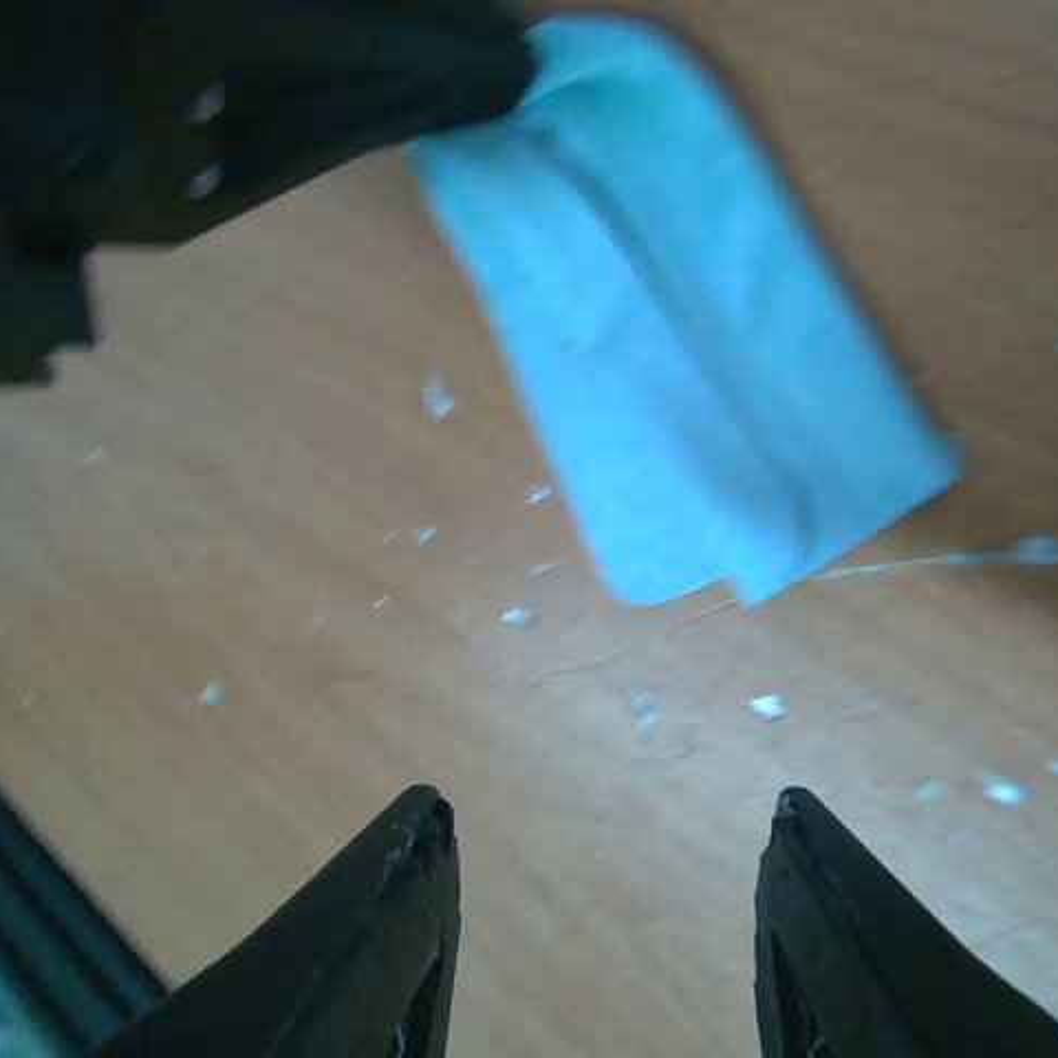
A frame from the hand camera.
Q: Check whether the light-blue cloth measures more than 10 cm from side to side. Return a boolean.
A: false
Q: Can you tell how far the light-blue cloth is from the camera?
A: 15.6 cm.
